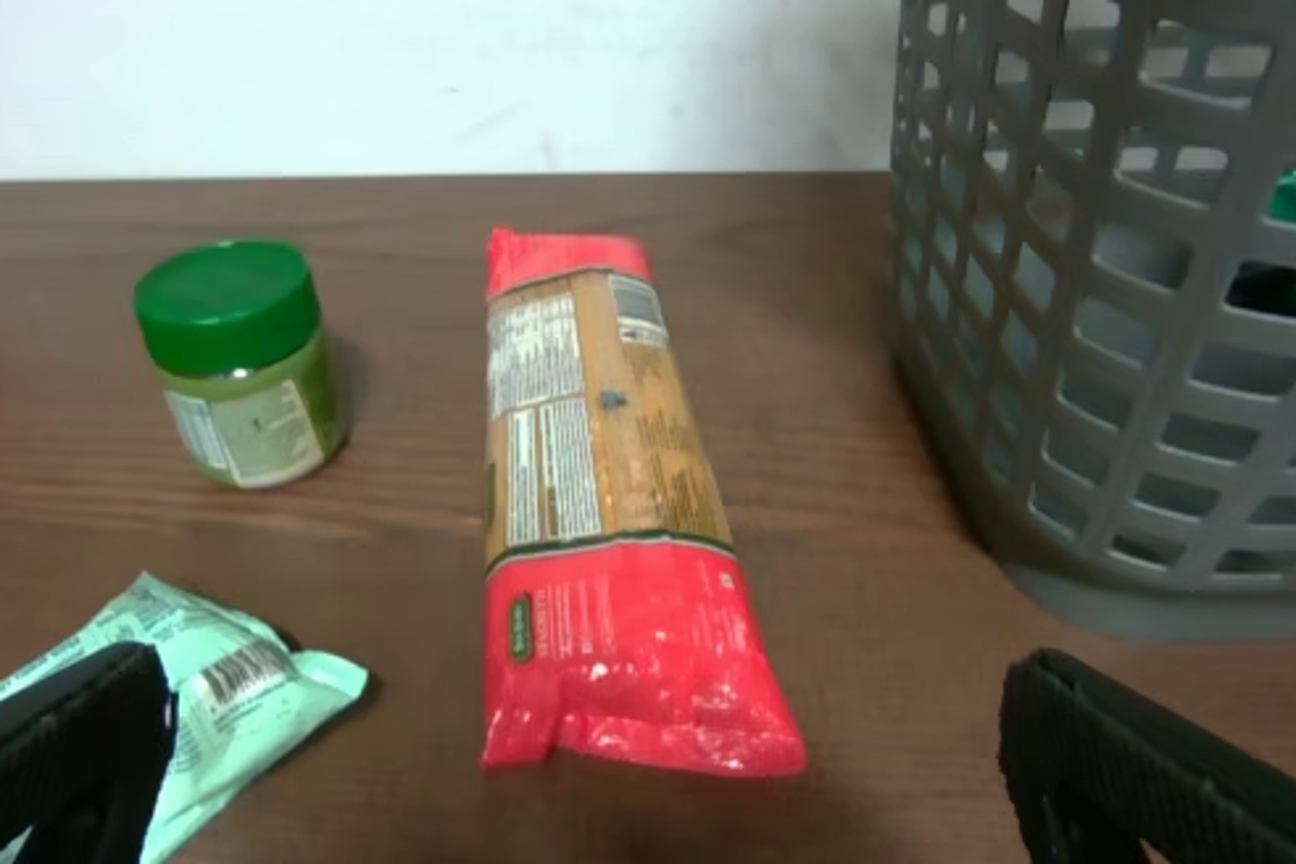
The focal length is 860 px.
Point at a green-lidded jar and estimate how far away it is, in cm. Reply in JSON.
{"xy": [227, 298], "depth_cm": 31.8}
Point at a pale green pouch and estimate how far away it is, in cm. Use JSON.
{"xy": [256, 691], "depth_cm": 24.0}
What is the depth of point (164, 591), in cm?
26.1
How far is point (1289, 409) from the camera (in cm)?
20.7
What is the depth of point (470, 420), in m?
0.388
